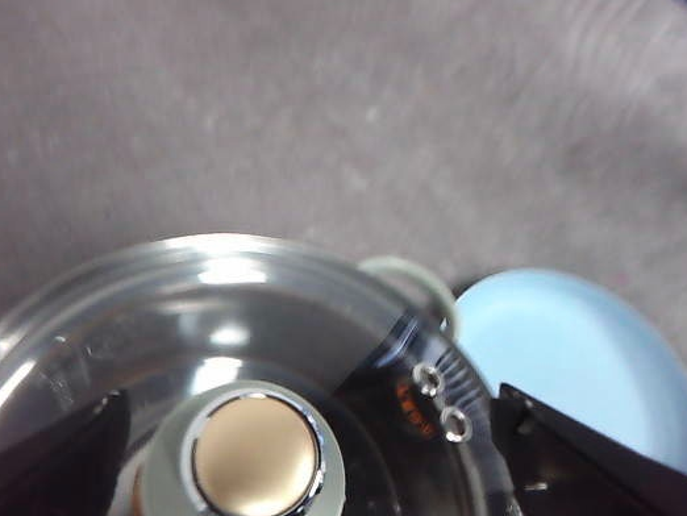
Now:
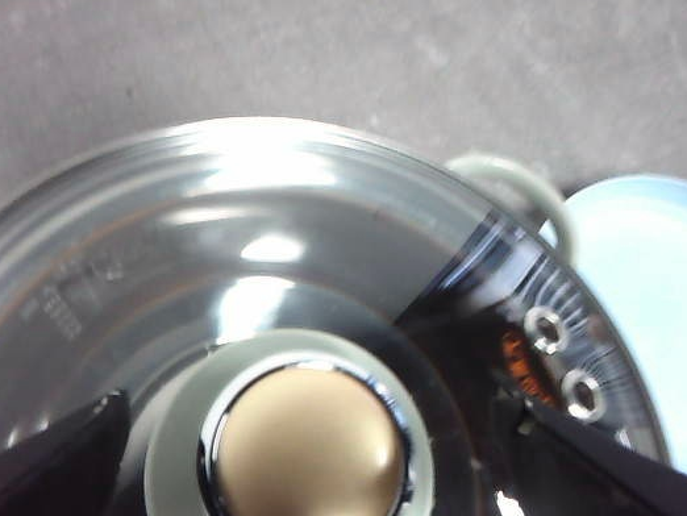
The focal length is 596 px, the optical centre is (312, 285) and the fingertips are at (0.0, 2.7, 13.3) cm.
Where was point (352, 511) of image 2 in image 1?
[283, 489]
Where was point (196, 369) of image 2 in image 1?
[175, 410]
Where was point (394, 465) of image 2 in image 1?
[311, 459]
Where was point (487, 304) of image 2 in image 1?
[393, 366]
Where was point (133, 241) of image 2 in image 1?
[120, 329]
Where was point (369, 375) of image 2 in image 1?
[302, 409]
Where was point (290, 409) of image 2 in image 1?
[242, 424]
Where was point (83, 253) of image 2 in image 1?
[82, 337]
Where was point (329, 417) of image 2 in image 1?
[269, 429]
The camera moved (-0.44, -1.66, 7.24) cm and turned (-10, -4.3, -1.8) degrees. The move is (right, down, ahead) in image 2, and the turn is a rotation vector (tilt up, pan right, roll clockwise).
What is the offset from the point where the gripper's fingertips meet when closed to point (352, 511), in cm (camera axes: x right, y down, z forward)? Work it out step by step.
Same point in image 1: (283, 489)
Lens distortion: small
With the camera's turn undone = (283, 489) rotated by (10, 4.3, 1.8) degrees = (324, 378)
Parallax in y = 378 − 511 = -133 px
Pixels from centre = 378 − 285 = 93 px
Depth = (focal length × move down − pixels from centre × move ahead) ÷ parallax = (596 × (-1.66) − 93 × 7.24) ÷ (-133) = (-989.36 − 673.32) ÷ (-133) = -1662.68 ÷ (-133) = 12.5 cm
Right of the camera = (x − centre x) × depth ÷ focal length = (352 − 312) × 12.5 ÷ 596 = 0.8 cm
Down from the camera = (y − centre y) × depth ÷ focal length = (511 − 285) × 12.5 ÷ 596 = 4.7 cm
Offset = (right, down, depth) − fingertips = (0.8, 4.7, 12.5) − (0.0, 2.7, 13.3) = (0.8, 2.0, -0.8) cm
If I closed now, would that point be between the fingertips? maybe
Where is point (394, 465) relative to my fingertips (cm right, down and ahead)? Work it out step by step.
Same point in image 1: (311, 459)
Lens distortion: small
With the camera's turn undone = (311, 459) rotated by (10, 4.3, 1.8) degrees = (351, 351)
Parallax in y = 351 − 465 = -114 px
Pixels from centre = 351 − 285 = 66 px
Depth = (focal length × move down − pixels from centre × move ahead) ÷ parallax = (596 × (-1.66) − 66 × 7.24) ÷ (-114) = (-989.36 − 477.84) ÷ (-114) = -1467.2 ÷ (-114) = 12.9 cm
Right of the camera = (x − centre x) × depth ÷ focal length = (394 − 312) × 12.9 ÷ 596 = 1.8 cm
Down from the camera = (y − centre y) × depth ÷ focal length = (465 − 285) × 12.9 ÷ 596 = 3.9 cm
Offset = (right, down, depth) − fingertips = (1.8, 3.9, 12.9) − (0.0, 2.7, 13.3) = (1.8, 1.2, -0.4) cm
If I closed now, would that point be between the fingertips? maybe
